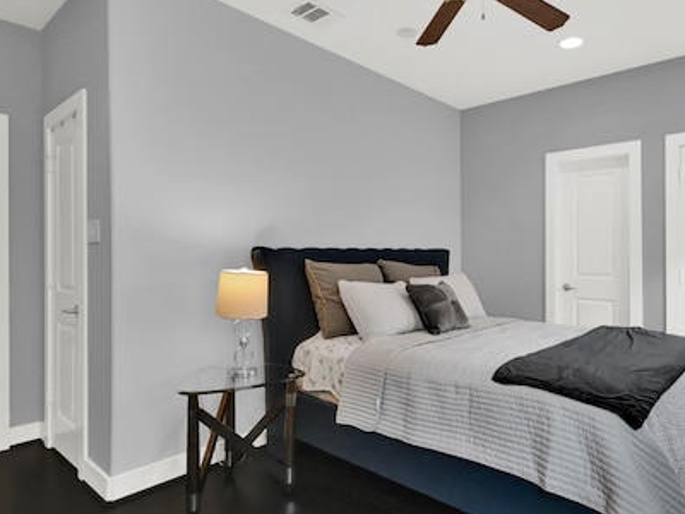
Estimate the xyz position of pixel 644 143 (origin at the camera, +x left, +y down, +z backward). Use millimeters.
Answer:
(-2471, -934, -3649)

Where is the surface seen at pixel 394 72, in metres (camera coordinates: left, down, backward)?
(-0.47, -1.58, -4.16)

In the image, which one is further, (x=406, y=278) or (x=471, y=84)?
(x=471, y=84)

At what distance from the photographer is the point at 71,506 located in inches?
103

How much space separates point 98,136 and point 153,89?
1.23ft

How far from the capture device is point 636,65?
3656 millimetres

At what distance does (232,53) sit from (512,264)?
3.03 meters

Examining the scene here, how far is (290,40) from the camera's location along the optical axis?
11.6ft

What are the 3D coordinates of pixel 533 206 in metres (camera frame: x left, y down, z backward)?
(-1.83, -0.48, -4.41)

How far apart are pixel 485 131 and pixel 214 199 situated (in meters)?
2.99

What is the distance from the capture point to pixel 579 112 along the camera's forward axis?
406 cm

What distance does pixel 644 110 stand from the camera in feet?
12.0

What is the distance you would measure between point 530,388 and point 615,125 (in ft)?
9.82

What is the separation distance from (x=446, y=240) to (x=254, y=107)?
239cm

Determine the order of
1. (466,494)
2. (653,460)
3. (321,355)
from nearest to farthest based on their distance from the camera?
(653,460) < (466,494) < (321,355)

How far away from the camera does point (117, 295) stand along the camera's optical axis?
267 centimetres

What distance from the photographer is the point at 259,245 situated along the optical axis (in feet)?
10.8

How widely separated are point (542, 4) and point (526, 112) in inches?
97.1

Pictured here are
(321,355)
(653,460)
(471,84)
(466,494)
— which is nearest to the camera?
(653,460)

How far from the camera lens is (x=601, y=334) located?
268 cm

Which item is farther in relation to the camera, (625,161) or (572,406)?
(625,161)

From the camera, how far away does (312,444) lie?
2.97 metres

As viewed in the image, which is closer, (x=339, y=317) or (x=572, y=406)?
(x=572, y=406)
